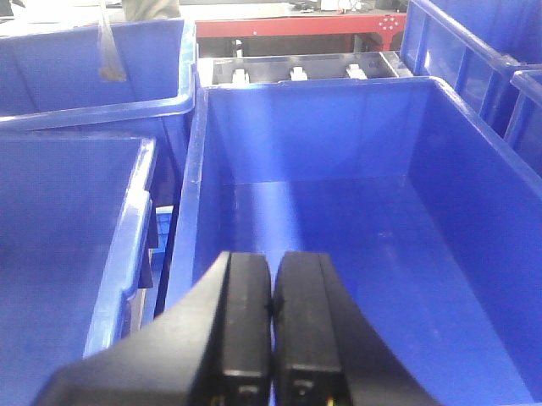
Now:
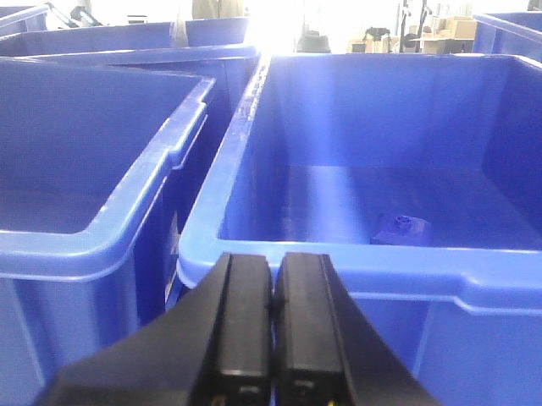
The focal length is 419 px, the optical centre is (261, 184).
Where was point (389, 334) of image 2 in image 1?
out of view
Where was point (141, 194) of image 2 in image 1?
hidden
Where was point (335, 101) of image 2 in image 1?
[274, 126]
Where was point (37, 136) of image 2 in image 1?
out of view
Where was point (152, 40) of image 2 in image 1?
[80, 46]
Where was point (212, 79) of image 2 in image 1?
[153, 139]
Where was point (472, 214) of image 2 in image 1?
[398, 231]
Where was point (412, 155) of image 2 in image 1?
[346, 167]
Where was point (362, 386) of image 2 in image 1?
on the gripper
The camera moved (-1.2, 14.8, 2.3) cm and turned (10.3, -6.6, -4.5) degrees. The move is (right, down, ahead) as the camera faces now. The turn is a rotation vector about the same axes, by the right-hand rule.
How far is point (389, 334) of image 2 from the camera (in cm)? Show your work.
Same point in image 1: out of view, so can't triangulate
Estimated depth ≈ 18.1 cm
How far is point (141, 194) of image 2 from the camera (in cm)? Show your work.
Same point in image 1: hidden, so can't triangulate
Estimated depth ≈ 22.9 cm
